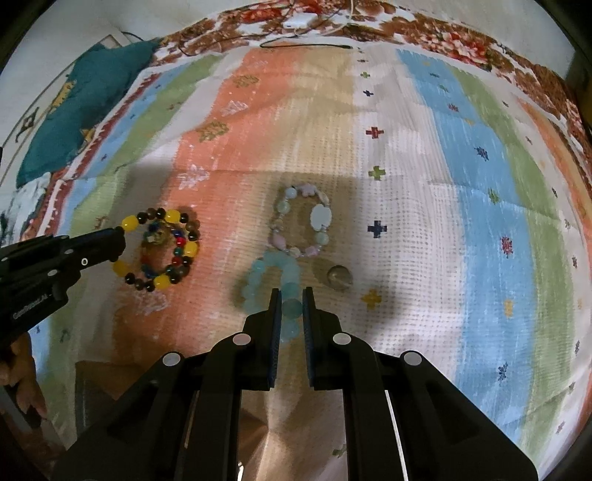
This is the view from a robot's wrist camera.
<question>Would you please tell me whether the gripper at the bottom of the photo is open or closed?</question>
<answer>Slightly open.</answer>
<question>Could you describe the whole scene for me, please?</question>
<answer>A cloth with orange, white, blue and green stripes is spread out, with beaded bracelets and a small round object resting on it. Black gripper jaws reach in from the bottom, and another black device holds a bracelet with dark and yellow beads on the left. A floral fabric runs along the far edge, and a teal cushion sits at the upper left.</answer>
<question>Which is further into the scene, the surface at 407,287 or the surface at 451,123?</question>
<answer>The surface at 451,123.</answer>
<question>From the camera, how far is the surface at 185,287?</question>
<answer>Approx. 177 mm.</answer>
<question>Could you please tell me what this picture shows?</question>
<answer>It shows black gripper jaws above a colourful striped cloth with several beaded bracelets lying on it.</answer>
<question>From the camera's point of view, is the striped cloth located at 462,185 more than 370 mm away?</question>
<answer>No.</answer>
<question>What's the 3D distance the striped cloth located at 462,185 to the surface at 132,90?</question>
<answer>Approx. 781 mm.</answer>
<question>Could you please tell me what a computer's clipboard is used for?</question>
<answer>It temporarily holds copied or cut content so that it can be pasted elsewhere.</answer>
